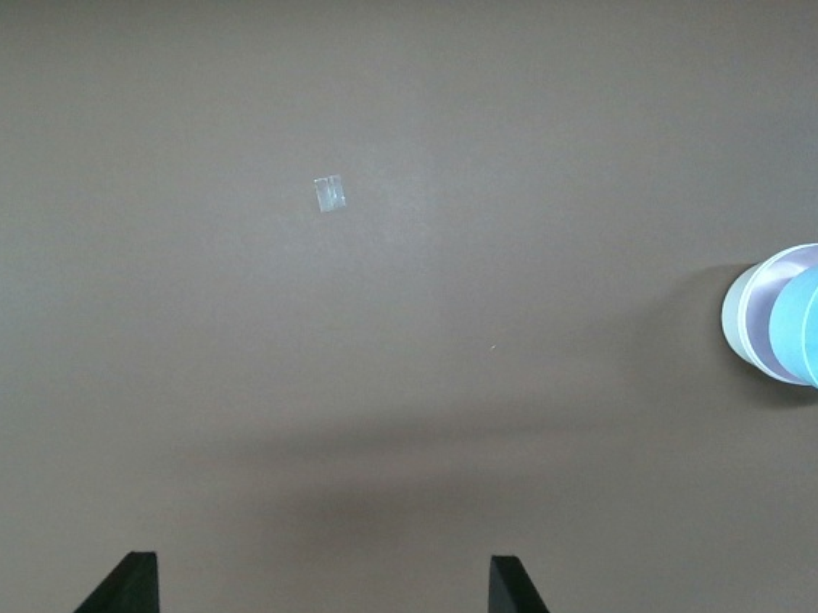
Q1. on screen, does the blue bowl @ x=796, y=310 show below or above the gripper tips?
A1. above

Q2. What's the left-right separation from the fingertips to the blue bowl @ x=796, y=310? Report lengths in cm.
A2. right 34.8cm

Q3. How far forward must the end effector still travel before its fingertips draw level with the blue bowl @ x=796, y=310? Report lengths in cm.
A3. ~27.6cm

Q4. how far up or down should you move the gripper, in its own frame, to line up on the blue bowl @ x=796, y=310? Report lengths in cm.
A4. up 7.2cm

